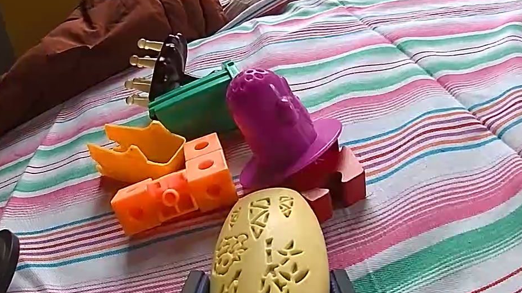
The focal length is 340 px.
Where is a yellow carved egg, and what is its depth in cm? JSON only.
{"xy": [268, 284], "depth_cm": 10.0}
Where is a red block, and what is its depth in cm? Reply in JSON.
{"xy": [344, 181], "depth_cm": 14.2}
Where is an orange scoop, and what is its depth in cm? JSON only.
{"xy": [140, 152], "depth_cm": 17.4}
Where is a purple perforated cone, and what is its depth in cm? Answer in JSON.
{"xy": [274, 128], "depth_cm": 14.9}
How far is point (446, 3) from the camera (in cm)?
31.3
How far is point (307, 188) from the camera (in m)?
0.146
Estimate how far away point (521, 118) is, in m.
0.158
